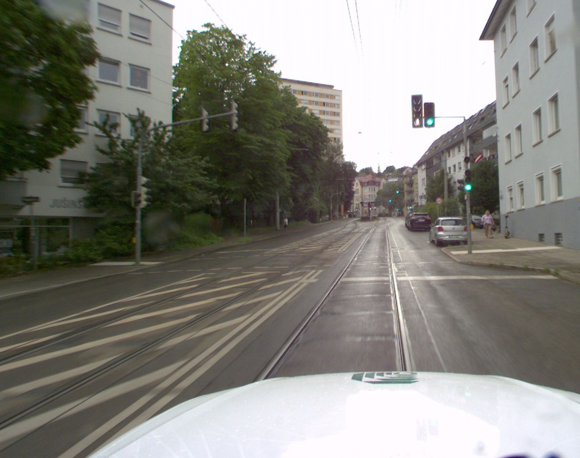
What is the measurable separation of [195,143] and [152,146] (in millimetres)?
12660

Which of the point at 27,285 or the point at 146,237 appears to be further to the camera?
the point at 146,237

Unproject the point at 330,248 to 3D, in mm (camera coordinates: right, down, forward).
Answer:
(2326, 1044, 21433)

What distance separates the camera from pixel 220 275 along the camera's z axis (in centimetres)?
1370

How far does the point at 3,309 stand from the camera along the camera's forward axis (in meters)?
10.5

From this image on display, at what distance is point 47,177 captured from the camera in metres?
21.8

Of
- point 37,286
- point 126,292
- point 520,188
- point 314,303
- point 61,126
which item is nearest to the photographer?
point 314,303

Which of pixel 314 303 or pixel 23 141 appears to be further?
pixel 23 141

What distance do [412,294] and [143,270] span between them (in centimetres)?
1225

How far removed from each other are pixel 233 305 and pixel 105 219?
14973mm

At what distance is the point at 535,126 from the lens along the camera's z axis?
17033mm

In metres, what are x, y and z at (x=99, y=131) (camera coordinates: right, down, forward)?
(-8.87, -4.71, 22.04)

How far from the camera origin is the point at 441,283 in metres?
9.15

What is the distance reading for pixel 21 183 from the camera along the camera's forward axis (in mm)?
21500

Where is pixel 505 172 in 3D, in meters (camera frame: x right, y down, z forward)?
(12.65, -3.23, 21.37)

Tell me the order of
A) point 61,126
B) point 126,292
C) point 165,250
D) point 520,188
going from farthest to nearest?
point 165,250
point 520,188
point 61,126
point 126,292

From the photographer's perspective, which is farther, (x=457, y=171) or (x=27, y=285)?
(x=457, y=171)

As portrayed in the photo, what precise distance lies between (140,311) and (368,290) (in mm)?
4560

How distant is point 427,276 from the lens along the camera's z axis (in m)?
10.4

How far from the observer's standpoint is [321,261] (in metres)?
16.0

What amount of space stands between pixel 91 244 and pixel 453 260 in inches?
606

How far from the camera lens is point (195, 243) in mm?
27222

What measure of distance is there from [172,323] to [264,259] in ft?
34.7
